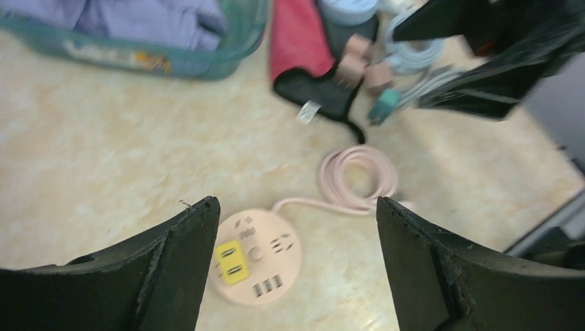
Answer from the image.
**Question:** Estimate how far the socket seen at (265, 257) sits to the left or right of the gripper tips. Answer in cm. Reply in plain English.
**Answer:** Compared with the fingertips, the socket seen at (265, 257) sits off to the side by 3.6 cm to the left.

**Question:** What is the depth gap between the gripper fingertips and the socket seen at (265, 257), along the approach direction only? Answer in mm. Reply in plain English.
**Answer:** The gripper's remaining advance to be level with the socket seen at (265, 257) is 59 mm.

